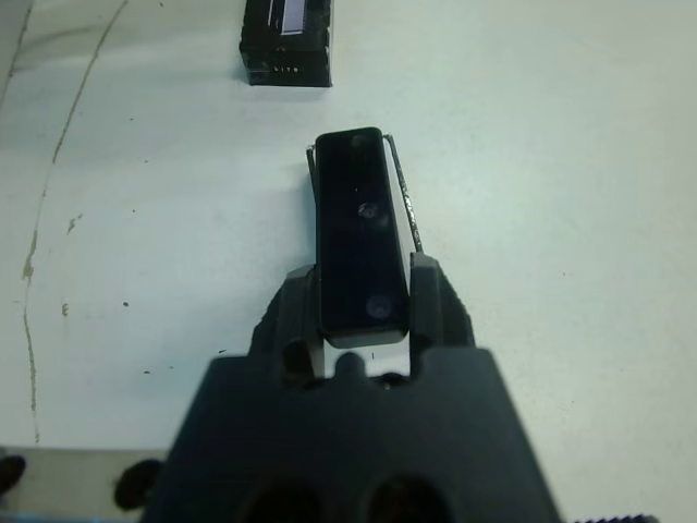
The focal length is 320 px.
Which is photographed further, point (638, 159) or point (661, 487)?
point (638, 159)

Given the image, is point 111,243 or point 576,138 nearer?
point 111,243

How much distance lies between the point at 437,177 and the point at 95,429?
22.9 centimetres

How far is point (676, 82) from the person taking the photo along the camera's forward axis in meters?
0.23

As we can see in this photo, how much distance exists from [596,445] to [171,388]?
21.6 cm

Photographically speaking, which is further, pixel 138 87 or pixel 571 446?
pixel 138 87

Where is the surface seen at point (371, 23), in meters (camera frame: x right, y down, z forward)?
(0.009, -0.188, 0.236)

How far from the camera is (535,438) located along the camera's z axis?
0.16 metres

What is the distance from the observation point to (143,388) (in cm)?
16.1

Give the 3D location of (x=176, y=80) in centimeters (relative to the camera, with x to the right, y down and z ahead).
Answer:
(-12.2, -13.3, 21.4)

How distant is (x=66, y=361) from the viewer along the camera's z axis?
16.3 cm

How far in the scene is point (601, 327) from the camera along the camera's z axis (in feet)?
0.59

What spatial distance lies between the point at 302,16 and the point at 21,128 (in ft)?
0.64

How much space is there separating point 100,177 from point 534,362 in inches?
10.66

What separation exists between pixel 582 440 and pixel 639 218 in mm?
140

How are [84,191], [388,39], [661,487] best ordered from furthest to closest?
[388,39] → [84,191] → [661,487]

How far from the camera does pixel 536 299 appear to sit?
0.18 m

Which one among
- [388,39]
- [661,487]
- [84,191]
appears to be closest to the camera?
[661,487]

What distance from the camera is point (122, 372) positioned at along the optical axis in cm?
16.3

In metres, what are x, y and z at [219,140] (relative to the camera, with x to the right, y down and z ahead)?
(-0.088, -0.088, 0.202)

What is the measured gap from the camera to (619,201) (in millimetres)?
202

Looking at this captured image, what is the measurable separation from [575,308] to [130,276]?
0.25m

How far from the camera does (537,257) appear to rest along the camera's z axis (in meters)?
0.19
